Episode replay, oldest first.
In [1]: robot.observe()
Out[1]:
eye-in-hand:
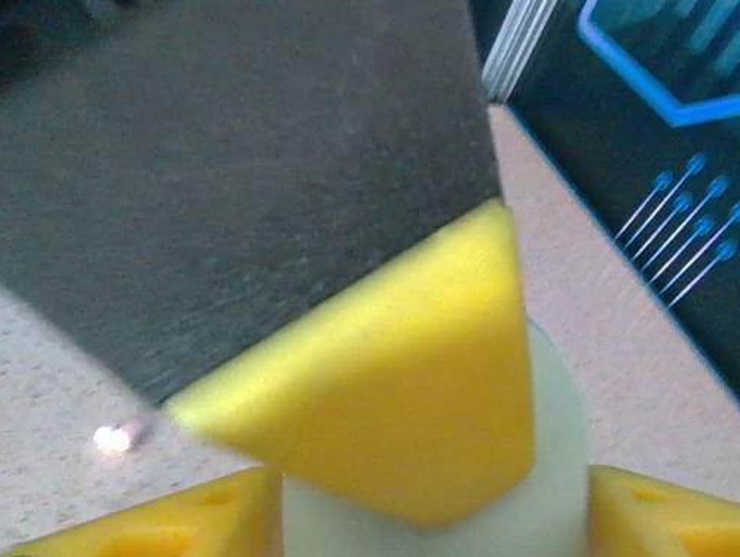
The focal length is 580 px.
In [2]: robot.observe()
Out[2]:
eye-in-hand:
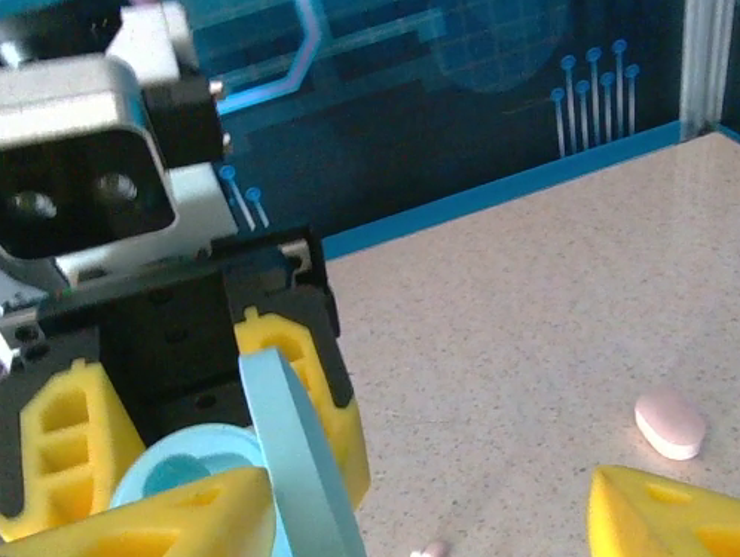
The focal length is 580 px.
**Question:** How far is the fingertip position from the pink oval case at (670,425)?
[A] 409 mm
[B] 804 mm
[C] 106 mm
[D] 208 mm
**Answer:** [A]

